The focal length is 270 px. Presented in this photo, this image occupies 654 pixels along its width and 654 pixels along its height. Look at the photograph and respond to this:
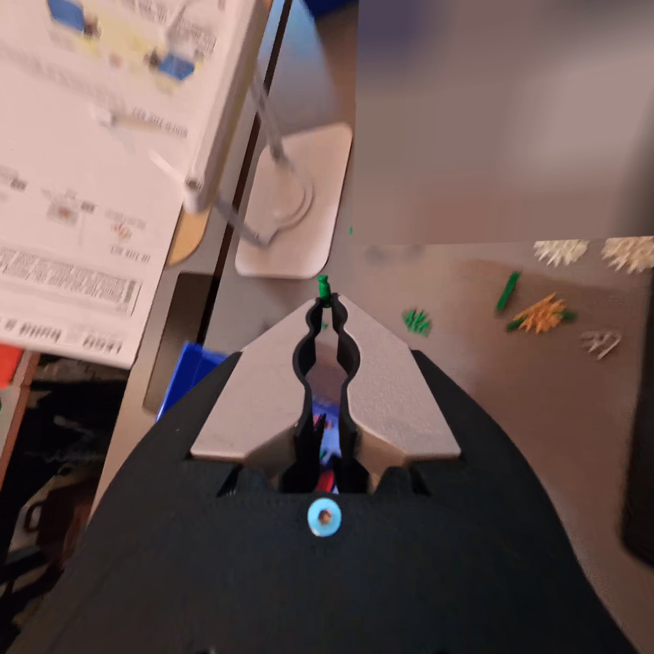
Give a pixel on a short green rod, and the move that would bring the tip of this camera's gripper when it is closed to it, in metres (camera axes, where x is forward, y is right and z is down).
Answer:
[324, 288], offset (-0.014, -0.002, -0.004)

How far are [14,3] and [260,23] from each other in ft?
0.607

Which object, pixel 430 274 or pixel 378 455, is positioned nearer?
pixel 378 455

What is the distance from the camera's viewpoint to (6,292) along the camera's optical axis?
8.19 inches

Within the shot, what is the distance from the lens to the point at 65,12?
21.6 cm

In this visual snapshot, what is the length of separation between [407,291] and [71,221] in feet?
1.029

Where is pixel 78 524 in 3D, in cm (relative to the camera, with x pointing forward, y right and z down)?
(165.1, -149.3, 119.0)

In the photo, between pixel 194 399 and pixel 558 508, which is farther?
pixel 558 508

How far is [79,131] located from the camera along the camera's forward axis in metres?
0.220

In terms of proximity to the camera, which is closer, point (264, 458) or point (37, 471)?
point (264, 458)

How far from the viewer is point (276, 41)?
1.628 ft

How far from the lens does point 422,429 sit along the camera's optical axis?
6.9 centimetres

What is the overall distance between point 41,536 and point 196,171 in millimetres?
2608

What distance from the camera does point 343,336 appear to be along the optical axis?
106 millimetres

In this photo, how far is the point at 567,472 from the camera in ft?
0.741

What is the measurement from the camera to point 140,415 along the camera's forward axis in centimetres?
48.8

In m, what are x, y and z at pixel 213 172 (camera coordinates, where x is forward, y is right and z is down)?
(0.245, -0.102, -0.138)

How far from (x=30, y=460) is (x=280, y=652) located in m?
2.031
